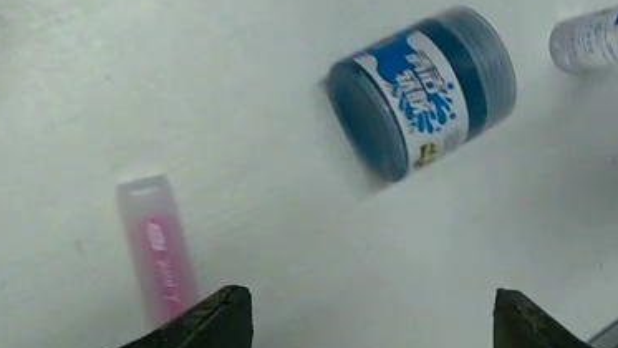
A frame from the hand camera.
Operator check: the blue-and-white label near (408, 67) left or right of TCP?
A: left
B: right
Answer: B: right
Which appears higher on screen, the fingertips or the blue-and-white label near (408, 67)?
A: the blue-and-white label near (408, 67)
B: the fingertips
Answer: A: the blue-and-white label near (408, 67)
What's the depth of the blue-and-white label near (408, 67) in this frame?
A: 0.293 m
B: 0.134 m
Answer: A: 0.293 m
